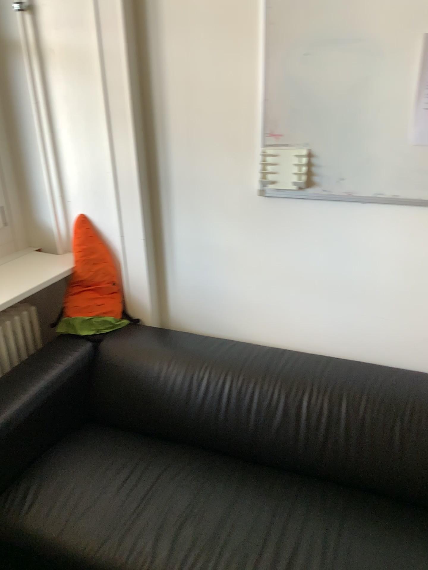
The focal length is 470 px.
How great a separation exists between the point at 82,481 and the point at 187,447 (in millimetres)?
382

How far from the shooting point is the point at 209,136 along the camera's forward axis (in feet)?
5.51

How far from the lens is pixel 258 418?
5.37 feet

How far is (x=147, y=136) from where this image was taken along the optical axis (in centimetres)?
178

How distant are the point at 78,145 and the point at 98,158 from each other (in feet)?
0.34

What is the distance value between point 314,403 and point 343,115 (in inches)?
36.6

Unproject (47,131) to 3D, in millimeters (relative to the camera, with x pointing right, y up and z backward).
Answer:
(-679, 603, -1930)

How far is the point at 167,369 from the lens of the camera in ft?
5.79

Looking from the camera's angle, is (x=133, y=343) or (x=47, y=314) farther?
(x=47, y=314)

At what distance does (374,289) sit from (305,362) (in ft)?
1.24

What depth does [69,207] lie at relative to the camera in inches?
79.6

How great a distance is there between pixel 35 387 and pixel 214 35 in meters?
1.34

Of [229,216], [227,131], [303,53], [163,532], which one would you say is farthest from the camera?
[229,216]

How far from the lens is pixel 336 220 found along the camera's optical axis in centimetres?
160

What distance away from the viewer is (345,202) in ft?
5.12

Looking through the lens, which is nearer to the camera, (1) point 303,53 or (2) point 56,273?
(1) point 303,53

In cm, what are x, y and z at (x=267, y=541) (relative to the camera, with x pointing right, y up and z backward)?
(15, -72, -130)

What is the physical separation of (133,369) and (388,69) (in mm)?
1323

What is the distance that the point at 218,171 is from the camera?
172cm

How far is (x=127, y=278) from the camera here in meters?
2.02

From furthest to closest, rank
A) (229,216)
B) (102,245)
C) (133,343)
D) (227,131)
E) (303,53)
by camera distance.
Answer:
1. (102,245)
2. (133,343)
3. (229,216)
4. (227,131)
5. (303,53)

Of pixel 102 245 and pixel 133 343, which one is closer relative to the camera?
pixel 133 343

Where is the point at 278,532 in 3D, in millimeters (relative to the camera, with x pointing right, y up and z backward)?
(185, -714, -1330)
